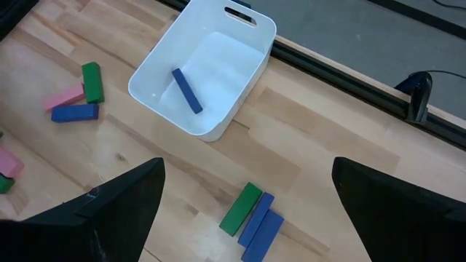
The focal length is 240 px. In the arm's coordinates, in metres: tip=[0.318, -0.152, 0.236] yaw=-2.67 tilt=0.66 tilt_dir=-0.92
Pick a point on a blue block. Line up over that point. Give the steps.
Blue block: pixel (266, 200)
Going straight down, the gripper lands at: (262, 190)
Error right in the image ≈ 0.004 m
Error up in the image ≈ -0.013 m
Image right, in the arm's axes = (cos(yaw), sin(yaw)) = (cos(-2.67), sin(-2.67)) = (-0.891, -0.454)
Image up, in the arm's axes = (-sin(yaw), cos(yaw)) = (0.454, -0.891)
Move = error right × image right + error up × image up = 0.004 × (-0.891, -0.454) + (-0.013) × (0.454, -0.891) = (-0.009, 0.010) m
New position = tip + move = (0.318, -0.152) + (-0.009, 0.010) = (0.309, -0.142) m
Distance to move = √((-0.009)² + 0.010²) = 0.013 m
Lined up before the move (within 0.02 m)? 0.013 < 0.02, so yes
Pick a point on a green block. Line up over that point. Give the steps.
Green block: pixel (243, 204)
Going straight down, the gripper lands at: (262, 190)
Error right in the image ≈ -0.027 m
Error up in the image ≈ -0.020 m
Image right, in the arm's axes = (cos(yaw), sin(yaw)) = (cos(-2.67), sin(-2.67)) = (-0.891, -0.454)
Image up, in the arm's axes = (-sin(yaw), cos(yaw)) = (0.454, -0.891)
Move = error right × image right + error up × image up = -0.027 × (-0.891, -0.454) + (-0.020) × (0.454, -0.891) = (0.015, 0.030) m
New position = tip + move = (0.318, -0.152) + (0.015, 0.030) = (0.333, -0.122) m
Distance to move = √(0.015² + 0.030²) = 0.034 m
Lined up before the move (within 0.02 m)? 0.034 ≥ 0.02, so no
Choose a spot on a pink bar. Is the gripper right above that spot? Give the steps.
Pink bar: pixel (67, 97)
Going straight down, the gripper lands at: (262, 190)
Error right in the image ≈ -0.325 m
Error up in the image ≈ 0.151 m
Image right, in the arm's axes = (cos(yaw), sin(yaw)) = (cos(-2.67), sin(-2.67)) = (-0.891, -0.454)
Image up, in the arm's axes = (-sin(yaw), cos(yaw)) = (0.454, -0.891)
Move = error right × image right + error up × image up = -0.325 × (-0.891, -0.454) + 0.151 × (0.454, -0.891) = (0.358, 0.013) m
New position = tip + move = (0.318, -0.152) + (0.358, 0.013) = (0.676, -0.139) m
Distance to move = √(0.358² + 0.013²) = 0.358 m
Lined up (within 0.02 m)? 0.358 ≥ 0.02, so no
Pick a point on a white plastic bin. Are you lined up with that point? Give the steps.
White plastic bin: pixel (212, 46)
Going straight down, the gripper lands at: (262, 190)
Error right in the image ≈ -0.078 m
Error up in the image ≈ 0.243 m
Image right, in the arm's axes = (cos(yaw), sin(yaw)) = (cos(-2.67), sin(-2.67)) = (-0.891, -0.454)
Image up, in the arm's axes = (-sin(yaw), cos(yaw)) = (0.454, -0.891)
Move = error right × image right + error up × image up = -0.078 × (-0.891, -0.454) + 0.243 × (0.454, -0.891) = (0.180, -0.181) m
New position = tip + move = (0.318, -0.152) + (0.180, -0.181) = (0.498, -0.333) m
Distance to move = √(0.180² + (-0.181)²) = 0.255 m
Lined up (within 0.02 m)? 0.255 ≥ 0.02, so no
